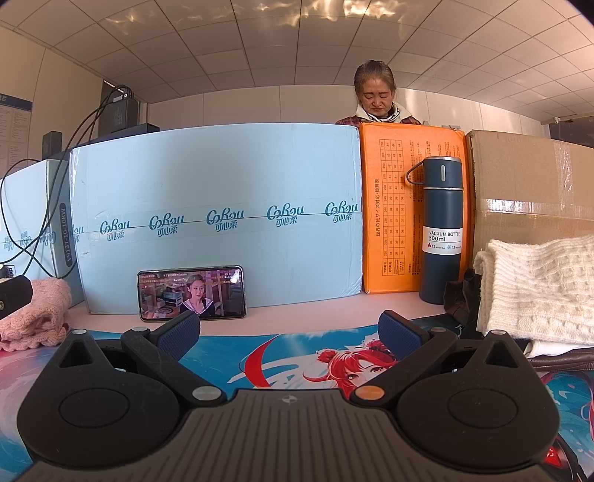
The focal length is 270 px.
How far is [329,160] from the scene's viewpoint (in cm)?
40.5

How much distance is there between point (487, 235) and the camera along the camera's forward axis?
14.99 inches

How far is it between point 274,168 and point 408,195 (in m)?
0.222

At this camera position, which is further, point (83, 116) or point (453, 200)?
point (83, 116)

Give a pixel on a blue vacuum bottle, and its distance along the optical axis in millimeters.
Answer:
(442, 230), 361 millimeters

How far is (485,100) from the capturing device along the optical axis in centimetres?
339.1

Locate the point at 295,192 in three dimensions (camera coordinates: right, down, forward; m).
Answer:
(0.013, -0.079, 0.403)

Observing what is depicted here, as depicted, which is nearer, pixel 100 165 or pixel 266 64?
pixel 100 165

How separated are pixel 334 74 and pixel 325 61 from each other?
440 mm

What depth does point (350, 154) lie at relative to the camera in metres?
0.410

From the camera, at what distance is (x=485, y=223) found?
1.245ft

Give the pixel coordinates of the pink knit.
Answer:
(33, 315)

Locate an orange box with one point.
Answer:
(405, 208)

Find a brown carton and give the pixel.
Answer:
(531, 193)

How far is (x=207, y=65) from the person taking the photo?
2850 millimetres

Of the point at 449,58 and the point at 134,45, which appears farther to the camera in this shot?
the point at 449,58

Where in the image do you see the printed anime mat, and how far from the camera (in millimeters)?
(297, 356), 276 millimeters

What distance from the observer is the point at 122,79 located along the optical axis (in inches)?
106.11

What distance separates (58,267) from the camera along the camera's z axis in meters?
0.370

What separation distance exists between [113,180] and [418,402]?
440 millimetres

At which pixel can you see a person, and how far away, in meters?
(375,96), 0.832 meters

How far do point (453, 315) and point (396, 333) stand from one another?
0.917ft

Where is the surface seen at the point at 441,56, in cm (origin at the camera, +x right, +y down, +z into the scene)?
(189.9, -233.3, 239.7)
